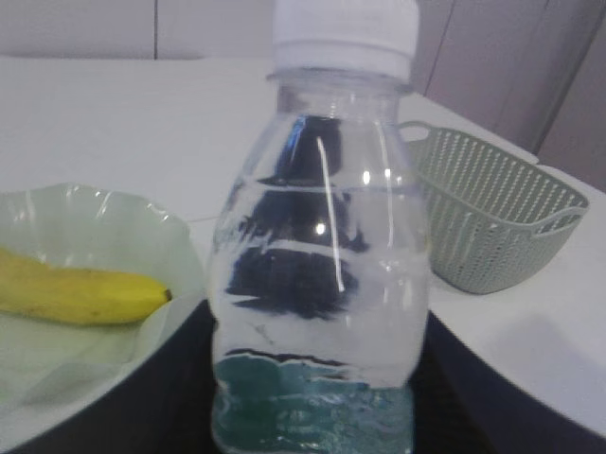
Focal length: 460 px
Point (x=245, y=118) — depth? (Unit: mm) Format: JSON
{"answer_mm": 765}
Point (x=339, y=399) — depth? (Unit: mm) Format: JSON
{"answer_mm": 91}
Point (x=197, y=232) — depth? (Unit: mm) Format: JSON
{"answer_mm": 480}
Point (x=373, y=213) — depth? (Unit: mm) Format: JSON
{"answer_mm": 94}
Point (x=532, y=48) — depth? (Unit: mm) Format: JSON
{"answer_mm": 1536}
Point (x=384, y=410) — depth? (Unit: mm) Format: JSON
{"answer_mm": 93}
